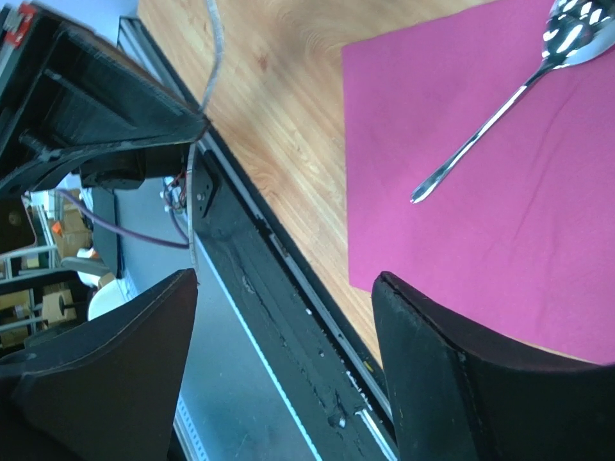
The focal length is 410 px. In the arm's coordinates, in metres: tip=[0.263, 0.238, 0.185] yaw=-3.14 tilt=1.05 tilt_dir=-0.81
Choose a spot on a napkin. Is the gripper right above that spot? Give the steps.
Napkin: at (517, 247)
Going straight down, the gripper lands at: (499, 219)
Error right in the image ≈ 0.012 m
Error up in the image ≈ -0.016 m
Image right, in the arm's axes = (cos(yaw), sin(yaw)) = (cos(-3.14), sin(-3.14)) = (-1.000, -0.002)
Image up, in the arm's axes = (-sin(yaw), cos(yaw)) = (0.002, -1.000)
Move = error right · image right + error up · image up = 0.012 · (-1.000, -0.002) + (-0.016) · (0.002, -1.000) = (-0.012, 0.016) m
Target = tip + move = (0.263, 0.238) + (-0.012, 0.016) = (0.251, 0.254) m
Distance to move = √((-0.012)² + 0.016²) = 0.02000 m
Lined up (within 0.02 m)? 0.02000 ≥ 0.02, so no
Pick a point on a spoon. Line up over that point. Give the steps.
Spoon: at (589, 23)
Going straight down, the gripper lands at: (499, 219)
Error right in the image ≈ 0.042 m
Error up in the image ≈ 0.101 m
Image right, in the arm's axes = (cos(yaw), sin(yaw)) = (cos(-3.14), sin(-3.14)) = (-1.000, -0.002)
Image up, in the arm's axes = (-sin(yaw), cos(yaw)) = (0.002, -1.000)
Move = error right · image right + error up · image up = 0.042 · (-1.000, -0.002) + 0.101 · (0.002, -1.000) = (-0.042, -0.101) m
Target = tip + move = (0.263, 0.238) + (-0.042, -0.101) = (0.221, 0.137) m
Distance to move = √((-0.042)² + (-0.101)²) = 0.109 m
Lined up before the move (within 0.02 m)? 0.109 ≥ 0.02, so no
